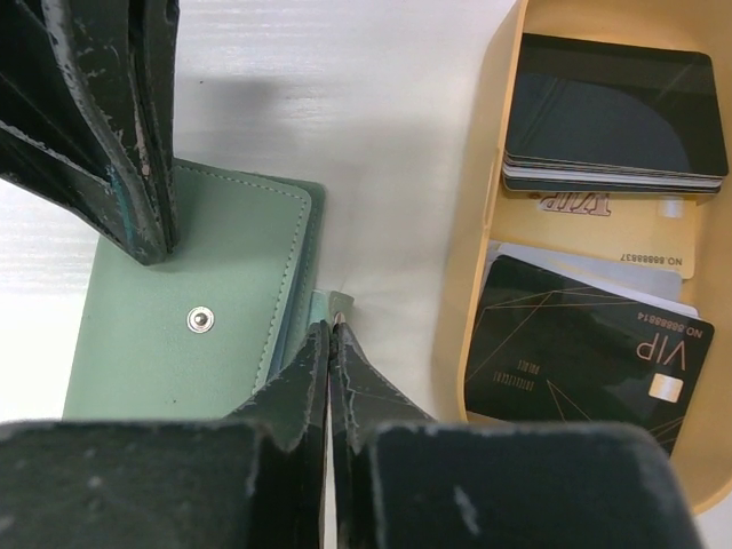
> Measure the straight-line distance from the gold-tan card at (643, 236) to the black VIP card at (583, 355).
About 56 millimeters, straight-line.
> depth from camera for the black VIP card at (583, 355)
178 millimeters, roughly.
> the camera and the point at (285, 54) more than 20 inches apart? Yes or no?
No.
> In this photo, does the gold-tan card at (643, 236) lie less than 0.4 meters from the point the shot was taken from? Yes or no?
Yes.
